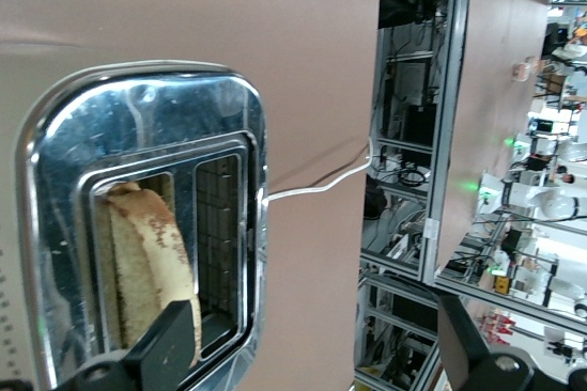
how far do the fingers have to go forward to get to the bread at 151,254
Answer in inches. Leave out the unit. 1.1
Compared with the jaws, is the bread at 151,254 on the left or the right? left
